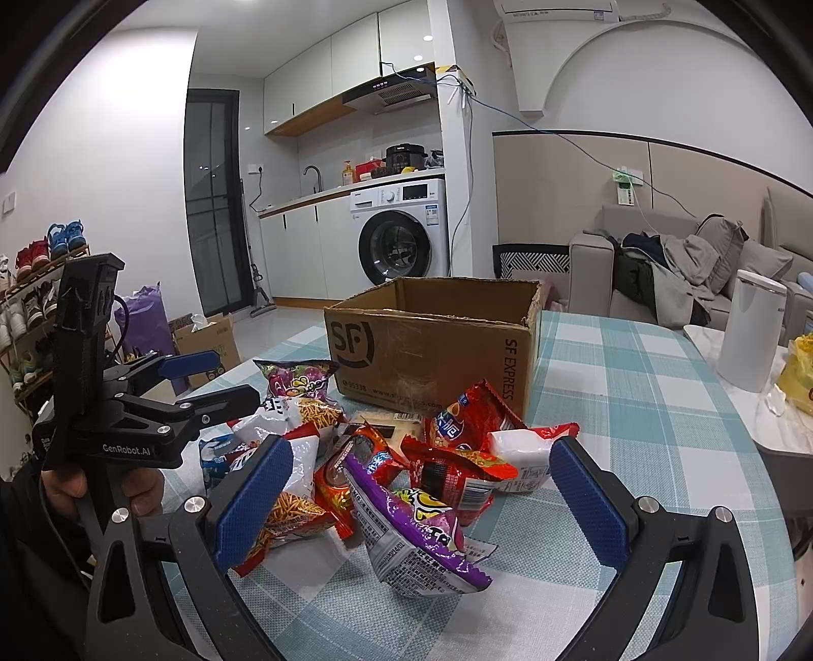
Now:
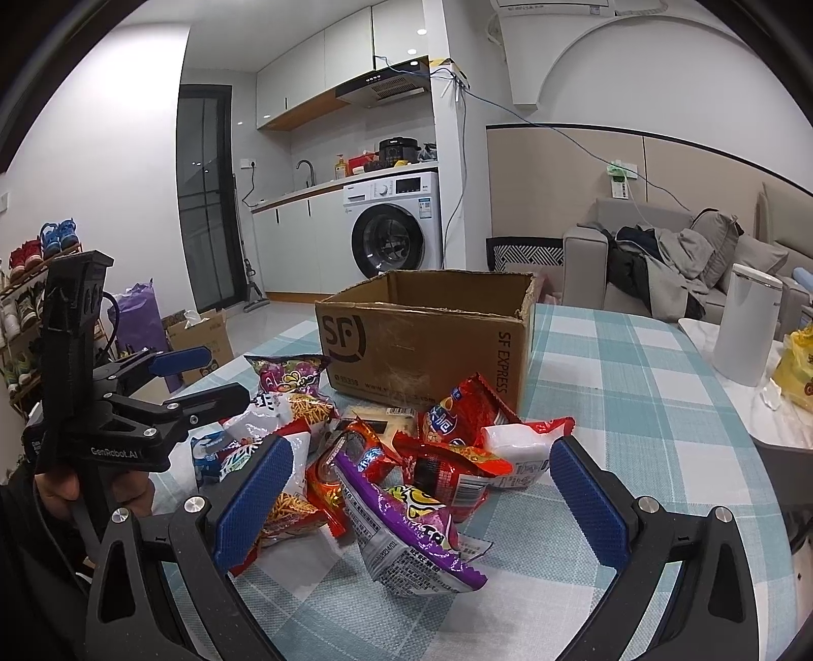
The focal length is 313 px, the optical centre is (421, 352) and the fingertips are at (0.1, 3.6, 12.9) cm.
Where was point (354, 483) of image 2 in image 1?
[363, 485]
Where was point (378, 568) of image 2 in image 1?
[385, 568]
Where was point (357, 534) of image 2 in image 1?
[365, 535]
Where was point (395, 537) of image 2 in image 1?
[403, 538]
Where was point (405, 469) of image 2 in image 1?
[413, 472]
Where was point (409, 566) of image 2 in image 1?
[416, 566]
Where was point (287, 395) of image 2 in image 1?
[296, 400]
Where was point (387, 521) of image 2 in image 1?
[395, 523]
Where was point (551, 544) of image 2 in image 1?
[555, 547]
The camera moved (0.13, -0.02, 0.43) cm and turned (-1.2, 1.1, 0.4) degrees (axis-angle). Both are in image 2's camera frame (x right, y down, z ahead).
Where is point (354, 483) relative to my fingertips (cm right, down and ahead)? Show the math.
Same point in image 1: (363, 485)
Lens distortion: small
With the camera's turn undone = (363, 485) rotated by (1.2, -1.1, -0.4) degrees = (358, 478)
Shift in y = 478 - 483 = -5 px, too small to triangulate
Depth by eye ≈ 13.2 cm
Right of the camera ≈ -3.0 cm
Down from the camera ≈ 6.0 cm
From the fingertips = (right, down, depth) - fingertips = (-3.0, 6.0, 13.2) - (0.1, 3.6, 12.9) = (-3.1, 2.4, 0.3) cm
Between the fingers? no
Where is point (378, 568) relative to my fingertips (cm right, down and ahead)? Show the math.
Same point in image 1: (385, 568)
Lens distortion: too large to triangulate
Depth by eye ≈ 11.8 cm
Right of the camera ≈ -2.0 cm
Down from the camera ≈ 9.9 cm
From the fingertips = (right, down, depth) - fingertips = (-2.0, 9.9, 11.8) - (0.1, 3.6, 12.9) = (-2.1, 6.3, -1.1) cm
Between the fingers? no
